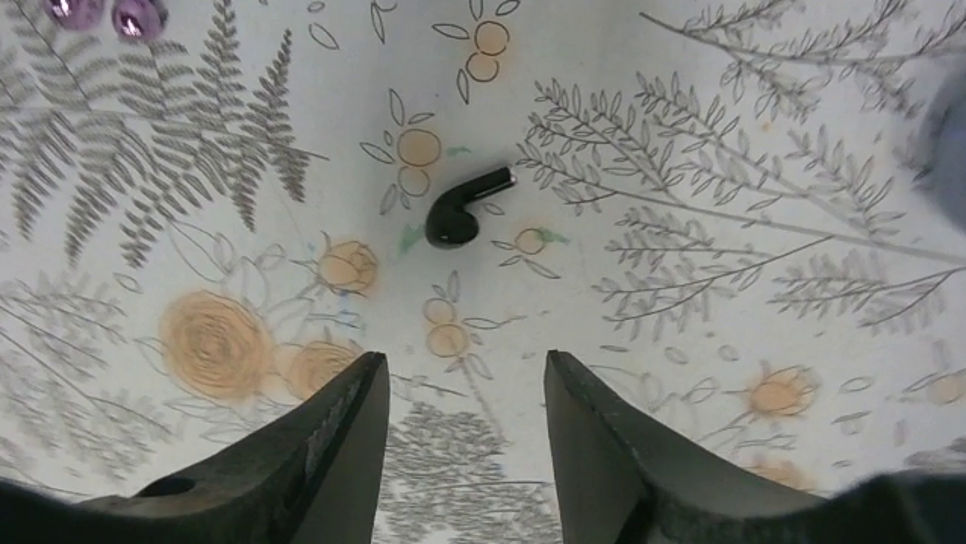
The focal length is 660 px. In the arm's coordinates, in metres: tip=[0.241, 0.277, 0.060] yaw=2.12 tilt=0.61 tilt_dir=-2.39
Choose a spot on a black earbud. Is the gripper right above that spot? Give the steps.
Black earbud: at (451, 228)
Where the gripper would land: (494, 296)
Error right in the image ≈ -0.012 m
Error up in the image ≈ 0.023 m
Image right, in the arm's axes = (cos(yaw), sin(yaw)) = (cos(2.12), sin(2.12)) = (-0.522, 0.853)
Image up, in the arm's axes = (-sin(yaw), cos(yaw)) = (-0.853, -0.522)
Move = error right × image right + error up × image up = -0.012 × (-0.522, 0.853) + 0.023 × (-0.853, -0.522) = (-0.013, -0.022) m
Goal = tip + move = (0.241, 0.277) + (-0.013, -0.022) = (0.228, 0.255) m
Distance to move = √((-0.013)² + (-0.022)²) = 0.026 m
Lined up (within 0.02 m)? 0.026 ≥ 0.02, so no
